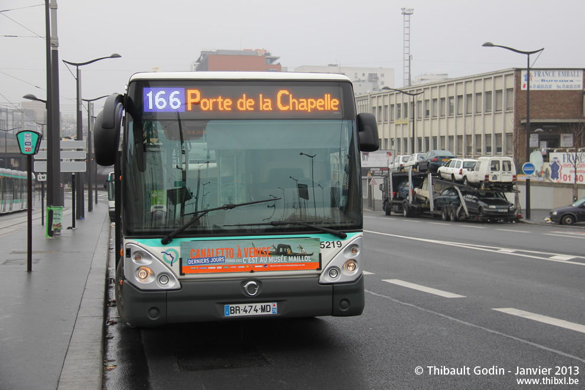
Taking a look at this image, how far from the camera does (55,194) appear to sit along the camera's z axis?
750 inches

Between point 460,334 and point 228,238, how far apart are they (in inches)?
111

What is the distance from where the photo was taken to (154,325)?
590cm

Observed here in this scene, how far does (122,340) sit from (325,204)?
106 inches

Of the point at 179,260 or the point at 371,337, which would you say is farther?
the point at 371,337

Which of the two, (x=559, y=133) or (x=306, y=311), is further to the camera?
(x=559, y=133)

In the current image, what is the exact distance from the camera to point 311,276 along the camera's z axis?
6.05m

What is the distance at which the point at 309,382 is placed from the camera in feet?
17.4

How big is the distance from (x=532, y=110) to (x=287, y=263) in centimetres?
5412

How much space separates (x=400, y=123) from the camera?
7312 cm

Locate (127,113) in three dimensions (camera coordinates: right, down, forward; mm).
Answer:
(-1490, -736, 6051)

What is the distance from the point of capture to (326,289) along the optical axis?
6.06m

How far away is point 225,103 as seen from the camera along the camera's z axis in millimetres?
6227

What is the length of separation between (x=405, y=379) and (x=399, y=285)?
558 cm

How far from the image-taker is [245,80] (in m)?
6.34

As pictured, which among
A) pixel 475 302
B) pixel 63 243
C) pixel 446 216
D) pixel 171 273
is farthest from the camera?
pixel 446 216

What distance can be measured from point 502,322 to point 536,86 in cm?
5177

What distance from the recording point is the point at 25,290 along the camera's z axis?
30.3 ft

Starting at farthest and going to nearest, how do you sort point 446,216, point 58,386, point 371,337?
1. point 446,216
2. point 371,337
3. point 58,386

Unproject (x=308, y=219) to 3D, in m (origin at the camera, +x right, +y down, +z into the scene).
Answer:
(0.14, 0.22, 6.09)

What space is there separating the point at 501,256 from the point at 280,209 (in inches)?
430

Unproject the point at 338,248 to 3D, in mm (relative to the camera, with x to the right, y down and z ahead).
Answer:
(424, 489, 6109)

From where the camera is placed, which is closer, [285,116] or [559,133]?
[285,116]
